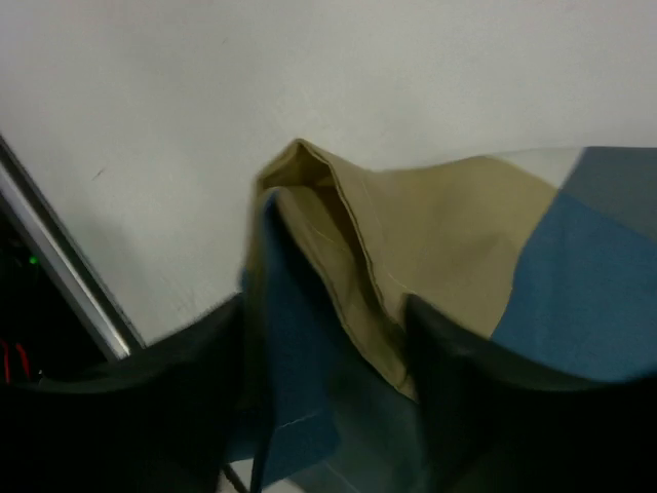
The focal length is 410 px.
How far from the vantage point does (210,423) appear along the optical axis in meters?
0.10

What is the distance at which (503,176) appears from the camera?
0.24 metres

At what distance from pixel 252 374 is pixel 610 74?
0.28 meters

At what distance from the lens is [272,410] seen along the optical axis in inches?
4.86

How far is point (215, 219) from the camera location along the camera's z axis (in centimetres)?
23.8

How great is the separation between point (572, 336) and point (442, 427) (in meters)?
0.18

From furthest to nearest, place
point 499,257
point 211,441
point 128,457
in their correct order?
point 499,257 → point 211,441 → point 128,457

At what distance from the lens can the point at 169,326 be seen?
0.781 ft

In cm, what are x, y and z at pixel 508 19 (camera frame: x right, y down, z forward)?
(11.3, -13.9, 24.6)

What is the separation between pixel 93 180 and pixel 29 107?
0.181 feet

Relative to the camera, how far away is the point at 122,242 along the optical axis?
23.5 centimetres

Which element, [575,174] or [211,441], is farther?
[575,174]

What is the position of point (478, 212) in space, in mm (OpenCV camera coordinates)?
(88, -19, 230)

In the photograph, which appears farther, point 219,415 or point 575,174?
point 575,174

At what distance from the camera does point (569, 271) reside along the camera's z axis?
0.23 meters

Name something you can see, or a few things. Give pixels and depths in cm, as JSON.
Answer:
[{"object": "folded cloth", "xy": [463, 226], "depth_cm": 22.6}]

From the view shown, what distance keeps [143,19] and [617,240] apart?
305 millimetres

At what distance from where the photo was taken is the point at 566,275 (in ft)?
0.77
